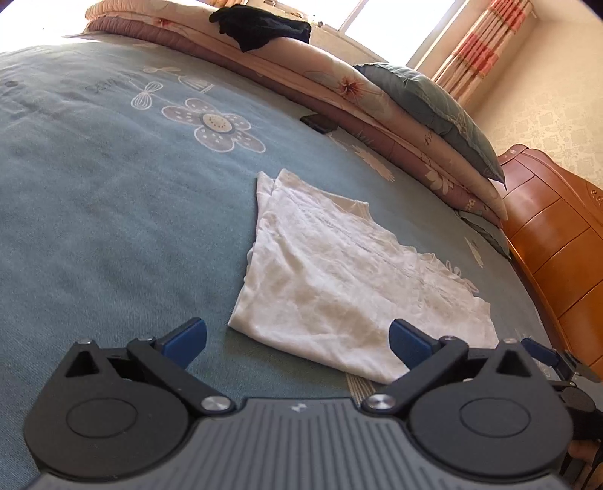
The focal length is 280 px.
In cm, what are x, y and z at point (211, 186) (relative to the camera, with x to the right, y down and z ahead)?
(-9.4, -7.3, 28.7)

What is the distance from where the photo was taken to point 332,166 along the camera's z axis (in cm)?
51.7

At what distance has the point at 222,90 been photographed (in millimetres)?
527

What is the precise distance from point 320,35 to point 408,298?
2.387m

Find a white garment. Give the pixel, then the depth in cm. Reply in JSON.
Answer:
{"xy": [339, 279], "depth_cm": 27.2}

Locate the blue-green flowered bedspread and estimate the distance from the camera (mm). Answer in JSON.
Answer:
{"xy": [94, 225], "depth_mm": 179}

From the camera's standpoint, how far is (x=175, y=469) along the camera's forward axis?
0.037 metres

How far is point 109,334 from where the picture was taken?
0.139 m

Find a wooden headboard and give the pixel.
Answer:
(557, 234)

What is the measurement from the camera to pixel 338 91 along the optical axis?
776 millimetres

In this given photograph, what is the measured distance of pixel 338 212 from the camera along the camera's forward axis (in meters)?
0.388

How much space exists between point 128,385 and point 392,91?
97.7 centimetres

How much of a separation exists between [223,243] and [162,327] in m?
0.100

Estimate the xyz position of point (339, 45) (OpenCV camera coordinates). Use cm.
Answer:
(34.1, -174.6, 185.7)

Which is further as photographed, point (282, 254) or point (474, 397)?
point (282, 254)

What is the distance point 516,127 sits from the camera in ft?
4.781

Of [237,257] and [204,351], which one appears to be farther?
[237,257]

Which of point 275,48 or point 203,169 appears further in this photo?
point 275,48

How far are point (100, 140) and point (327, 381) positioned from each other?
0.336 metres

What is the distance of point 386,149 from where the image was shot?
0.888m
